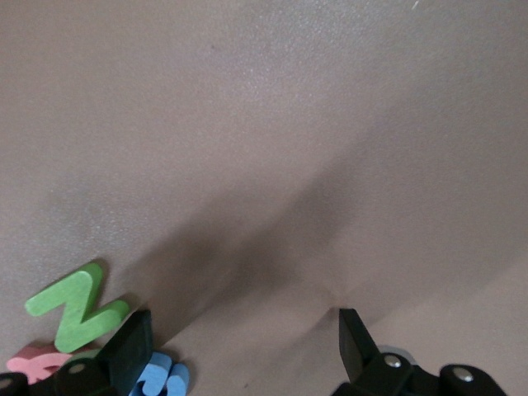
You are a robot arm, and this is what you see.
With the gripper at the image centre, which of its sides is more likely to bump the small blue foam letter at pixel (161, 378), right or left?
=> Left
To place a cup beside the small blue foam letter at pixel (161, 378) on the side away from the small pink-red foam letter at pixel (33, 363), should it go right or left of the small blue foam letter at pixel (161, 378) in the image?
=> Right
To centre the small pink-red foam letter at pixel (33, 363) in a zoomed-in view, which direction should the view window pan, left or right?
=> Left
